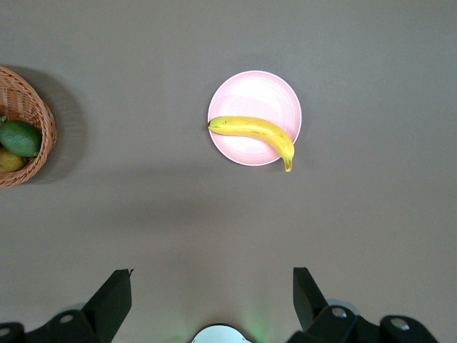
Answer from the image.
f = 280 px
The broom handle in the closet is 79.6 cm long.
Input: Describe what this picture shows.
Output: A yellow banana lies across a round pink plate on a grey surface, with a wicker basket holding green and yellowish produce at the left edge and black gripper fingers at the bottom.
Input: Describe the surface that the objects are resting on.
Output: The objects are resting on a plain, smooth grey surface.
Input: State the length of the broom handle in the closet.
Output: The broom handle is 79.6 cm long.
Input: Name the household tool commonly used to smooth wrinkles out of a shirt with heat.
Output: A clothes iron
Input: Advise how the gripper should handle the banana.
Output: Grip it gently around the middle so that it isn't squashed or bruised.
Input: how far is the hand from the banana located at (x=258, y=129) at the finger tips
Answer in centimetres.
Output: 43.7
